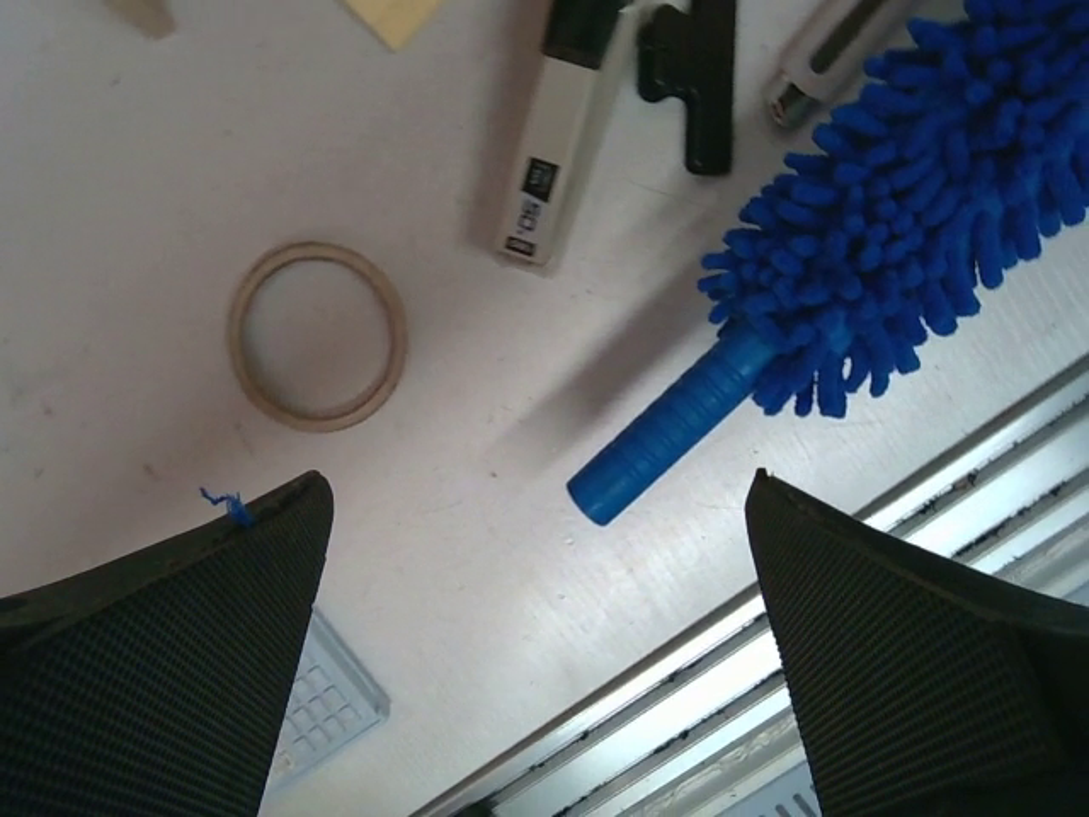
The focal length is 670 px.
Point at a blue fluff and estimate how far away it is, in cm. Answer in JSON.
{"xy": [955, 165], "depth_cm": 22.0}
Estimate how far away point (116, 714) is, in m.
0.074
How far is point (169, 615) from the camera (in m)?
0.085
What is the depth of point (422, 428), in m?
0.339
